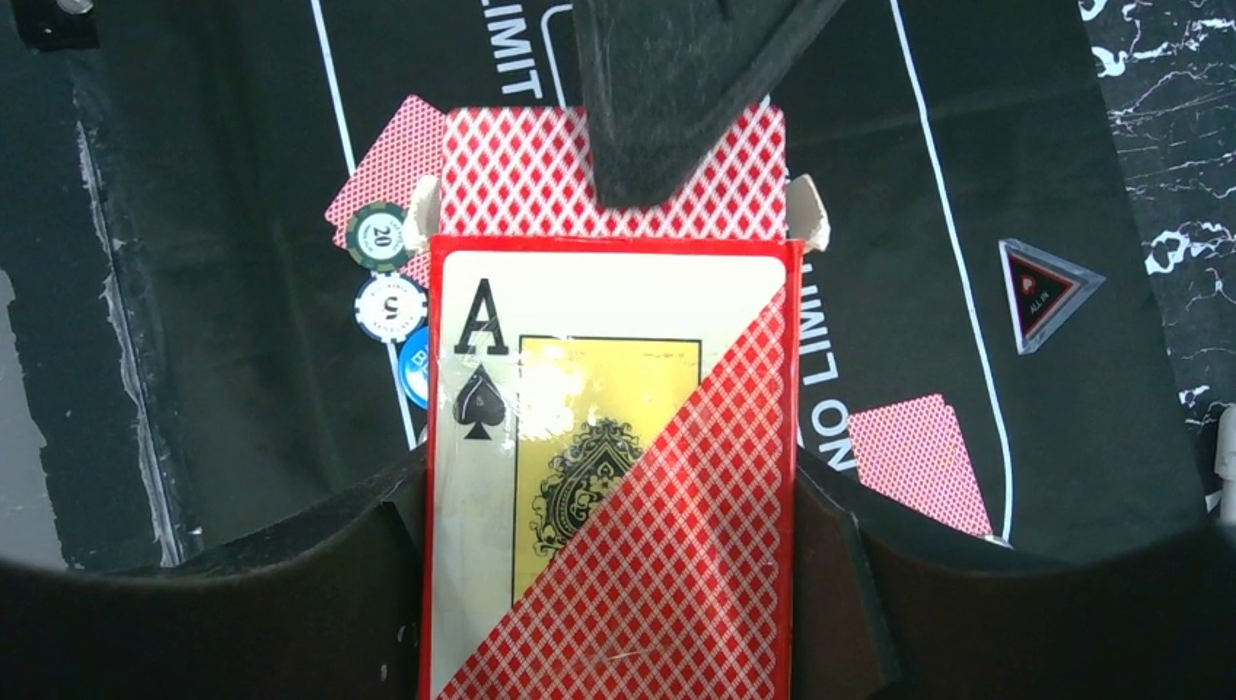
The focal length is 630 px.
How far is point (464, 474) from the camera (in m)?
0.11
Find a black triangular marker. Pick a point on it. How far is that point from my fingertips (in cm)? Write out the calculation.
Where the fingertips would meet: pixel (611, 437), depth ≈ 14.9 cm
Black triangular marker: pixel (1048, 285), depth ≈ 35.6 cm
Ahead = object depth − fingertip depth = 35.6 − 14.9 = 20.7 cm
Right of the fingertips ≈ 24.6 cm
Down from the fingertips ≈ -6.0 cm
Distance = √(ahead² + right² + down²) = √(20.7² + 24.6² + (-6.0)²) = 32.7 cm
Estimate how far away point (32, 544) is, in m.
0.33
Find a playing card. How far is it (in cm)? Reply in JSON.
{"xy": [580, 349], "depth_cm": 10.9}
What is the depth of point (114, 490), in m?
0.34
